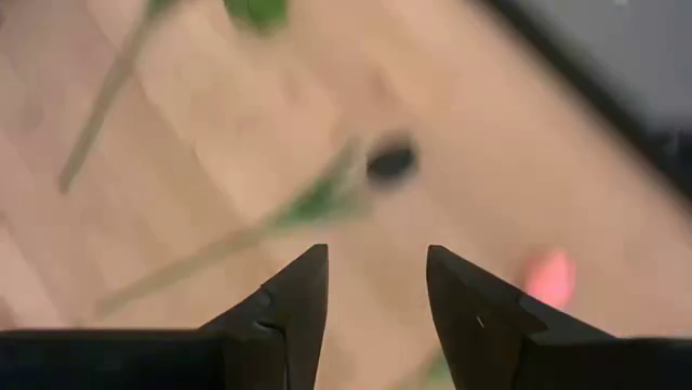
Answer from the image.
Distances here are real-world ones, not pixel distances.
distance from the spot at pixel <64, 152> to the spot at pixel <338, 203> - 11.1in
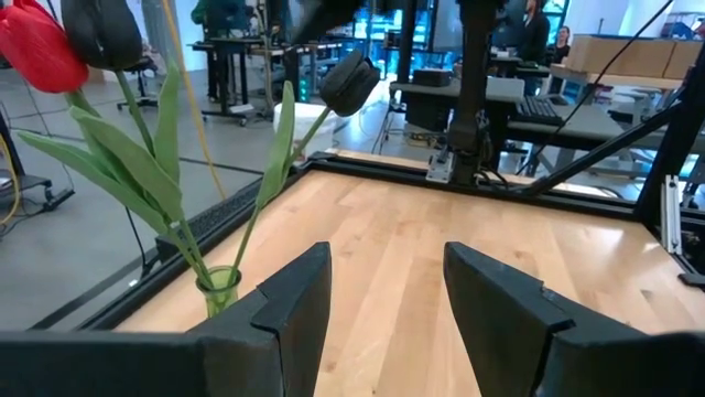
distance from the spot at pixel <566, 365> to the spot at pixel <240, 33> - 205.6in
